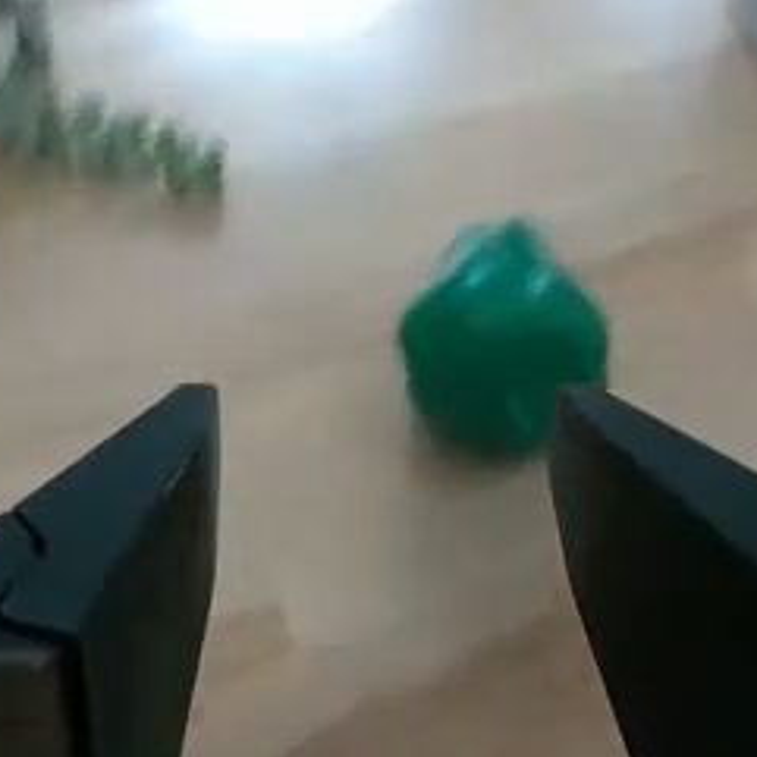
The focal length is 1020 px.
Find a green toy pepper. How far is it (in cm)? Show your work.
Location: (504, 328)
Endpoints: (424, 415), (566, 273)
Apparent size = √((566 - 424)² + (415 - 273)²) = 201 px
Real size ≈ 4.5 cm
Depth = focal length × real size / apparent size = 1020 × 4.5 / 201 = 22.8 cm
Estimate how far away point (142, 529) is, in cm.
7.2
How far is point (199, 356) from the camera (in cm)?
26.6
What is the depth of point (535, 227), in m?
0.290
